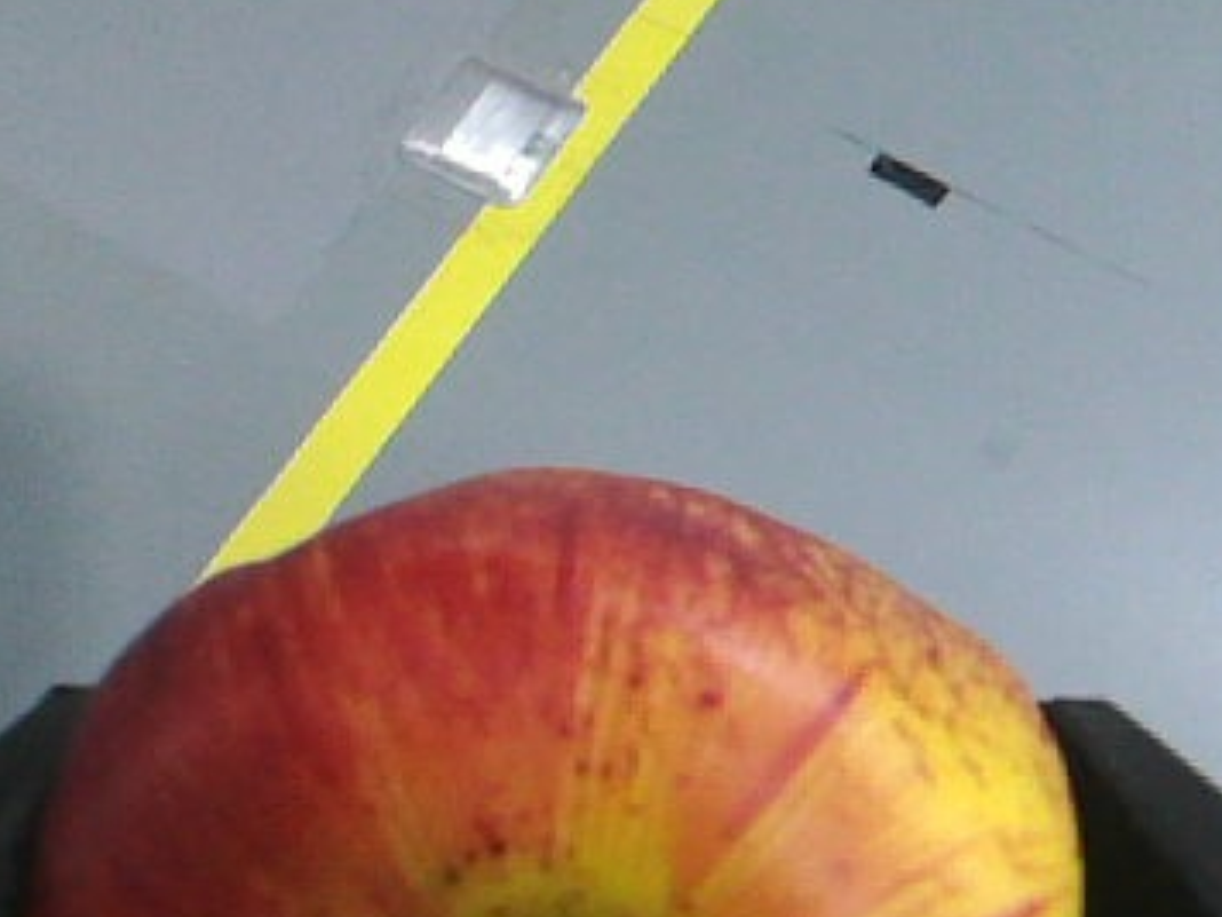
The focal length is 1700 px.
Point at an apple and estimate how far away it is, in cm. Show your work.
Pixel: (550, 877)
Edges: (32, 870), (1079, 870)
Size in the image = 1079 - 32 = 1047 px
Physical size: about 6.1 cm
Distance from the camera = focal length * physical size / size in the image = 1700 * 6.1 / 1047 = 9.9 cm
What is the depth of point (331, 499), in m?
1.238
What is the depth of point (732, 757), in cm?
9.3
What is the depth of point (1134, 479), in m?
1.177
